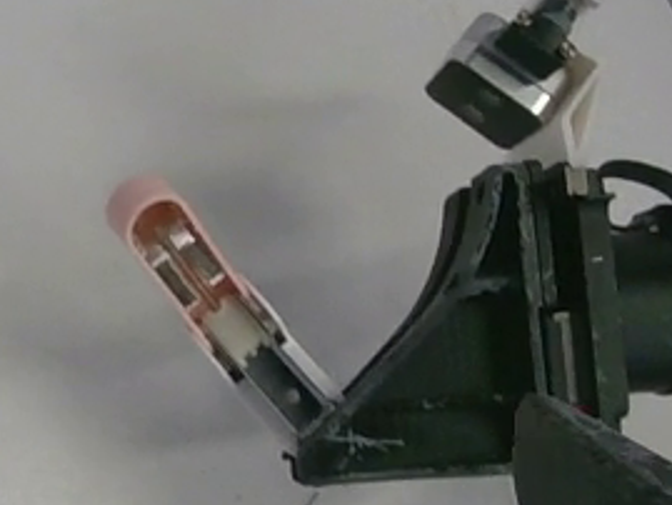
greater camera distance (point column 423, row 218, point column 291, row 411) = point column 423, row 218
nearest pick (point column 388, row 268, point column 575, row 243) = point column 575, row 243
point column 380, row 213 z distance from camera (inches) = 20
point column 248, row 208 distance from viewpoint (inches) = 18
